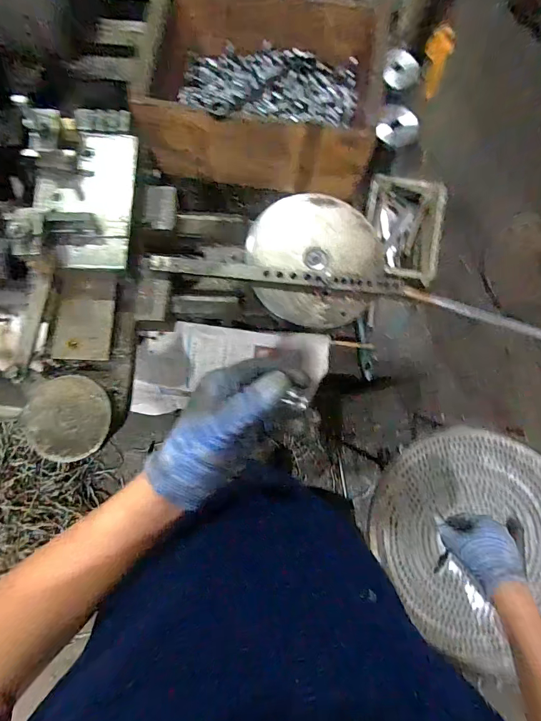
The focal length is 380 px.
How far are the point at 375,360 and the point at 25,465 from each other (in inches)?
44.24

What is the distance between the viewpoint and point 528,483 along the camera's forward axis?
2.193 ft

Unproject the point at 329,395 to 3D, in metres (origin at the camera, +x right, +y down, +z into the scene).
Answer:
(0.102, 0.060, 0.654)

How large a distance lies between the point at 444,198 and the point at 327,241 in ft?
0.876

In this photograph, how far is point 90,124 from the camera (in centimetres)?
49.5

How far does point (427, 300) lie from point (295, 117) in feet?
1.269

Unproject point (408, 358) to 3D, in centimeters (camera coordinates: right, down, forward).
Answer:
(24.0, -0.3, 65.8)

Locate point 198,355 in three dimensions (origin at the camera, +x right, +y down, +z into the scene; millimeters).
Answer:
(-118, -8, 617)

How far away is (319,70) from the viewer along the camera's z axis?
650 mm

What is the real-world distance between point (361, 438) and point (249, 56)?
0.688 m

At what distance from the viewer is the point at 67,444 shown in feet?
1.456

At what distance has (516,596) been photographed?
1.472 feet

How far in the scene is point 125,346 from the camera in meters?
0.486

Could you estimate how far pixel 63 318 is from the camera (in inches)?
18.69

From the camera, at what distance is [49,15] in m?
0.567

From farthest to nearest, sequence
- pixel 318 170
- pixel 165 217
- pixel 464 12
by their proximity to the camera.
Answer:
1. pixel 464 12
2. pixel 318 170
3. pixel 165 217

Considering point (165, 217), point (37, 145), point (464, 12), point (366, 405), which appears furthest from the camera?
point (464, 12)

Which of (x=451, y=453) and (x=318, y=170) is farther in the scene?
(x=451, y=453)

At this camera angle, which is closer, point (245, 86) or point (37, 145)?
point (37, 145)

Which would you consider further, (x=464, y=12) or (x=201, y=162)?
(x=464, y=12)

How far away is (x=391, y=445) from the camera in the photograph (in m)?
0.671

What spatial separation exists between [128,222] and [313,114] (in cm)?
38.9

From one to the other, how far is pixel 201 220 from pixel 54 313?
0.752 ft
